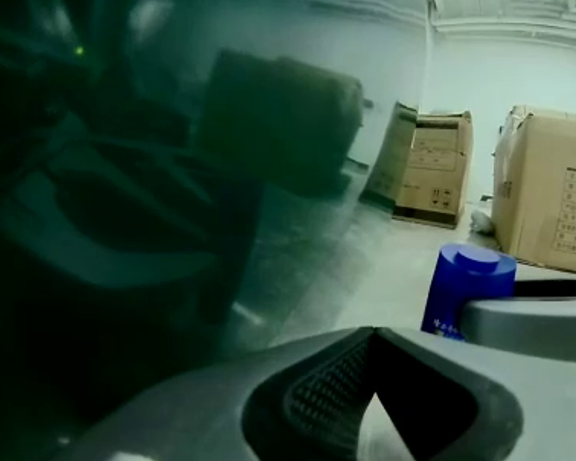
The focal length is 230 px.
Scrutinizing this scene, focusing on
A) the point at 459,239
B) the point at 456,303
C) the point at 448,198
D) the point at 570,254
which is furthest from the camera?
the point at 448,198

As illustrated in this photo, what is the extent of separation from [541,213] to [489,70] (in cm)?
312.7

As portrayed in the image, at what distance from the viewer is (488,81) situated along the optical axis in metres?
1.85

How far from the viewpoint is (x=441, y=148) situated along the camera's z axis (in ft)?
2.62

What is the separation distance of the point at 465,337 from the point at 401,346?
5.9 centimetres

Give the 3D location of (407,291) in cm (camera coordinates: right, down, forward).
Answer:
(22.1, 12.2, 39.2)

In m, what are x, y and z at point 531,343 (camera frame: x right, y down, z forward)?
(0.106, 0.057, 0.061)

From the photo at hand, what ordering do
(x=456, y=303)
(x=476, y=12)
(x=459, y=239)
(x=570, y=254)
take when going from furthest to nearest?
(x=476, y=12)
(x=459, y=239)
(x=570, y=254)
(x=456, y=303)

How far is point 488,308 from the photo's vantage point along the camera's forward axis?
0.270ft

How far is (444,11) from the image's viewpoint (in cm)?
178.0

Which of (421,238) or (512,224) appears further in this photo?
(421,238)

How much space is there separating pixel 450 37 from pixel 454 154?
3.09m

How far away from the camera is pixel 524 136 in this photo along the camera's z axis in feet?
1.22

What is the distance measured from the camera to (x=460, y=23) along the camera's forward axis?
1.69m

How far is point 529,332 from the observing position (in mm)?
62

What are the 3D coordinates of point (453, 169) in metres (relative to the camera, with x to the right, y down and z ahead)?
(0.691, -0.265, 0.786)

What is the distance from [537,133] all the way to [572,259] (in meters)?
0.38

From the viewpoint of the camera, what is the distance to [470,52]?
191.5cm

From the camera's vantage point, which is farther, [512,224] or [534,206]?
[512,224]

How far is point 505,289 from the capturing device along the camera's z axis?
95mm

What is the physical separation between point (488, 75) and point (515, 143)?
2.88m

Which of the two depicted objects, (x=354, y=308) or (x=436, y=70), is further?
(x=436, y=70)
